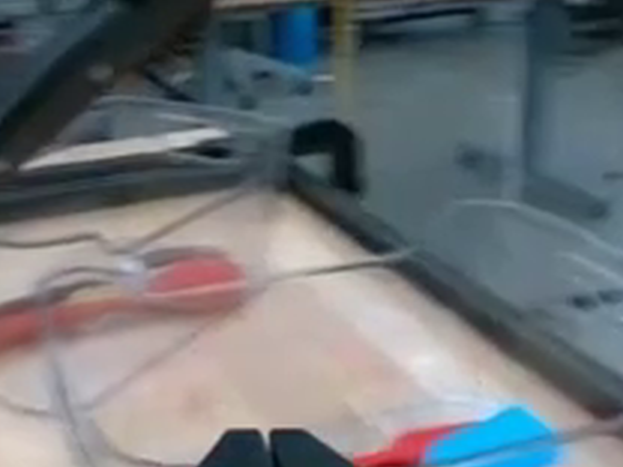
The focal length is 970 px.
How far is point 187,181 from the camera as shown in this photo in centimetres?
81.2

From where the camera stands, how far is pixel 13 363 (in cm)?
54.2

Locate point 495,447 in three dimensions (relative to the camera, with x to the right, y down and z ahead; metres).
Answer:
(0.081, 0.097, 0.445)

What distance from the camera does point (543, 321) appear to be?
575mm

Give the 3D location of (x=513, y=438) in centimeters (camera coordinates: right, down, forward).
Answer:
(9.0, 9.5, 45.2)

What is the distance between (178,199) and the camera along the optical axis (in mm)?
808

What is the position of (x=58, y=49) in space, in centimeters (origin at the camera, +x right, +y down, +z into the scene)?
(-5.8, -4.2, 21.4)

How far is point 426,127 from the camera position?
3855 millimetres

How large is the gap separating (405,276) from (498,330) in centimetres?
10.3

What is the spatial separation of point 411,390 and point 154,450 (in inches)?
5.87

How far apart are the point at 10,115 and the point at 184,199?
58.8 cm

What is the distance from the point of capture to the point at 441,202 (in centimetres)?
310.5

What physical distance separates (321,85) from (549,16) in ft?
3.855

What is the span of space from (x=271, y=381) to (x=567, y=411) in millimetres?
157

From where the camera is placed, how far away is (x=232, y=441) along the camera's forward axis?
99 millimetres

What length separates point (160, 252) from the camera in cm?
63.1

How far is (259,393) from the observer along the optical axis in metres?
0.528
